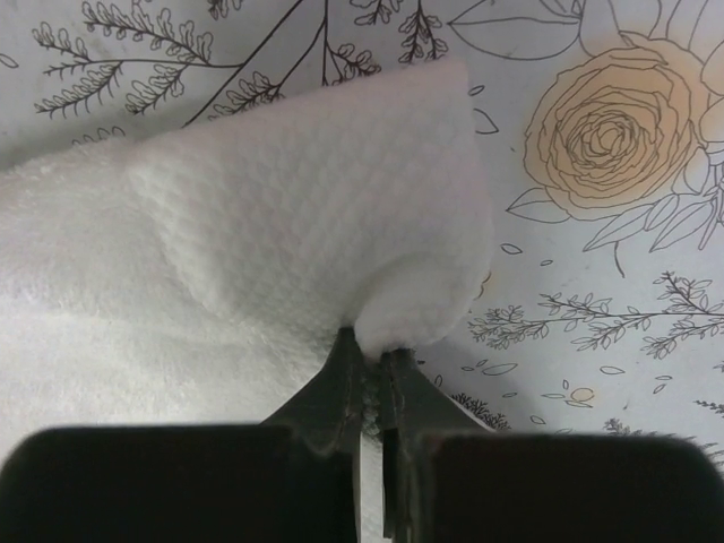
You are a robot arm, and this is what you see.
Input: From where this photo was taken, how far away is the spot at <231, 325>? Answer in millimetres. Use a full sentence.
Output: Measured from the camera, the spot at <231, 325> is 140 millimetres away.
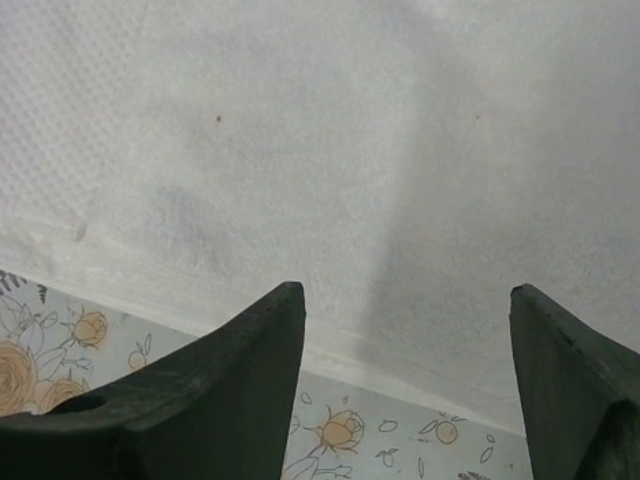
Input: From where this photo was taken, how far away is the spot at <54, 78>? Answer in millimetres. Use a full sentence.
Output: Measured from the camera, the spot at <54, 78> is 268 millimetres away.
